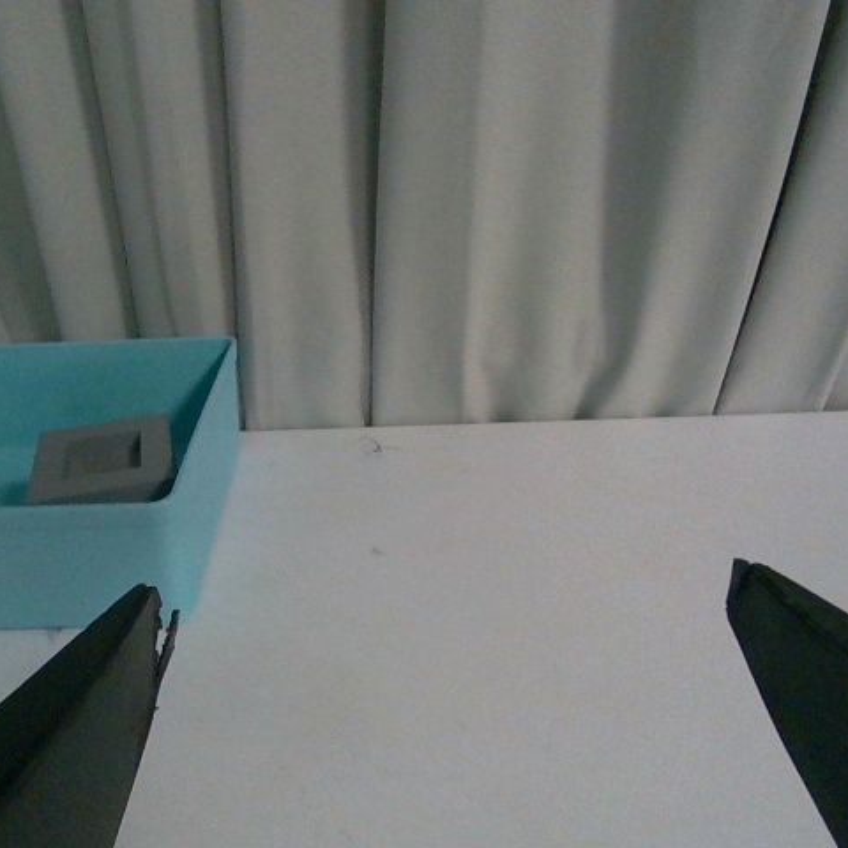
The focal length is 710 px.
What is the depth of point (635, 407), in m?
0.66
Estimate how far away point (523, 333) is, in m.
0.62
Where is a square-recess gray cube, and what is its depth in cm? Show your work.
Position in the image: (121, 460)
Endpoints: (33, 466), (171, 456)
Apparent size = √((171 − 33)² + (466 − 456)²) = 138 px
Actual size ≈ 9.3 cm
Distance from the camera = focal length × actual size ÷ apparent size = 710 × 9.3 ÷ 138 = 47.8 cm
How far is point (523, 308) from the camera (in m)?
0.60
